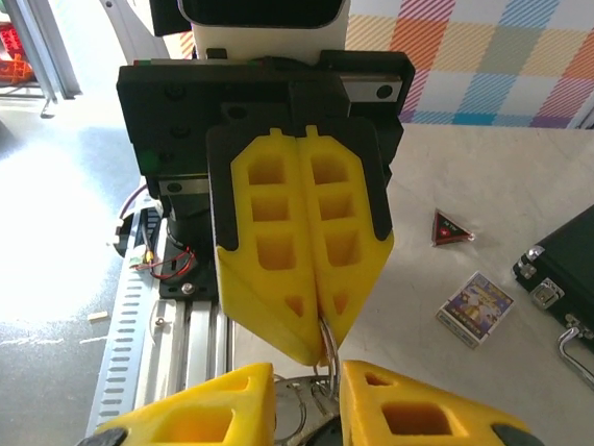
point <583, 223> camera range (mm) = 537
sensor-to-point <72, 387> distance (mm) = 410
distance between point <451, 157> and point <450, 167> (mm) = 25
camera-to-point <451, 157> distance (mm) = 701
